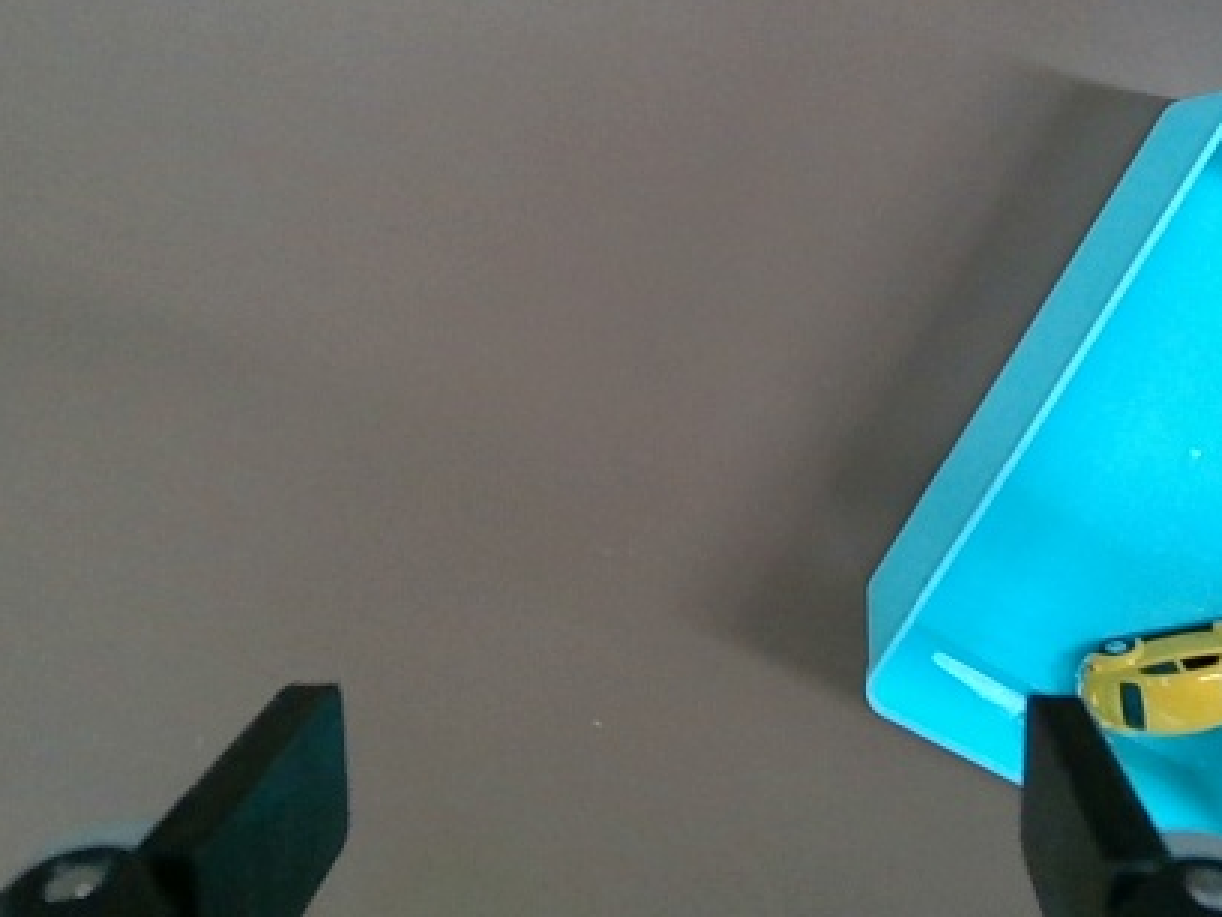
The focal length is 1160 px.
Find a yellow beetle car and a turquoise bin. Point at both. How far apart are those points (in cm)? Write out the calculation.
Yellow beetle car: pixel (1187, 678), depth ≈ 59.1 cm
Turquoise bin: pixel (1217, 205), depth ≈ 57.9 cm
Gap in the image plane ≈ 24.2 cm
Depth gap = 59.1 - 57.9 = 1.2 cm
Distance = √(gap in the image plane² + depth gap²) = √(24.2² + 1.2²) = 24.2 cm
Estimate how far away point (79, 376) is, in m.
0.57
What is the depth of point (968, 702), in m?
0.57
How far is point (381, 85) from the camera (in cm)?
55.4
